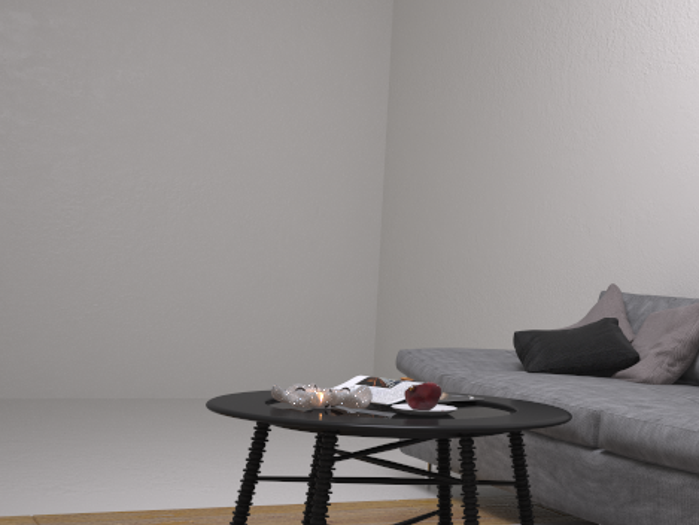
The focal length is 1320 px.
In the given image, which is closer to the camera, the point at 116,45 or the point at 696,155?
the point at 696,155

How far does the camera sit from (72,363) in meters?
7.97

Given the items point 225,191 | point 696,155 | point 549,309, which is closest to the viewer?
point 696,155

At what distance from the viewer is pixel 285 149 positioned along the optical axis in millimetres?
8375

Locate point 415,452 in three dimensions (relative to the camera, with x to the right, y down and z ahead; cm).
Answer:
(25, 70, 496)

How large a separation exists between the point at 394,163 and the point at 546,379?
13.8 feet

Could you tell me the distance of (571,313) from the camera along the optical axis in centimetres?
620

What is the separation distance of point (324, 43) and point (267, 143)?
0.74 meters

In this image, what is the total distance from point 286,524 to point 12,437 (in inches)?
92.7

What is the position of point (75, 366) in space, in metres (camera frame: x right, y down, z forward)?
(-1.55, 0.59, 7.98)

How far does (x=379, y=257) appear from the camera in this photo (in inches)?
339

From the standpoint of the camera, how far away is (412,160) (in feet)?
26.8

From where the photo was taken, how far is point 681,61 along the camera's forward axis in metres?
5.41

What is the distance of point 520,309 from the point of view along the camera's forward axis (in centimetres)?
670

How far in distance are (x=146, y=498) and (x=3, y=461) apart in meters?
1.02

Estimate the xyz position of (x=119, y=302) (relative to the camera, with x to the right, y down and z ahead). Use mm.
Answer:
(-1321, 224, 8053)

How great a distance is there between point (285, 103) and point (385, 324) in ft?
4.99

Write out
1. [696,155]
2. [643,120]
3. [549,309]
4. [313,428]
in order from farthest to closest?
1. [549,309]
2. [643,120]
3. [696,155]
4. [313,428]

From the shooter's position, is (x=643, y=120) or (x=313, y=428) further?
(x=643, y=120)

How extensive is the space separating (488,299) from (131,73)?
2600mm

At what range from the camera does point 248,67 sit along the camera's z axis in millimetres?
8289

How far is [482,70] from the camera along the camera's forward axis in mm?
7278

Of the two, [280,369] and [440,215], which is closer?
[440,215]
